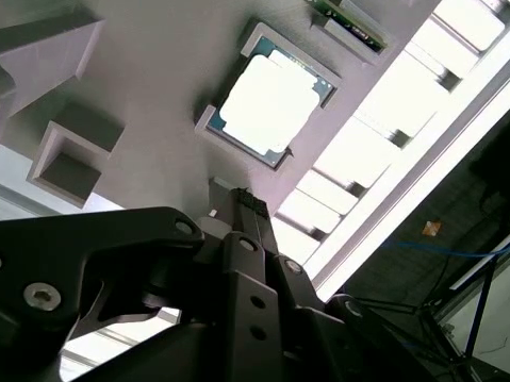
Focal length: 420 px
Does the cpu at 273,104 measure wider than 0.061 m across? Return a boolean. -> False
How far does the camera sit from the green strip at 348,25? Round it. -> Roughly 0.20 m
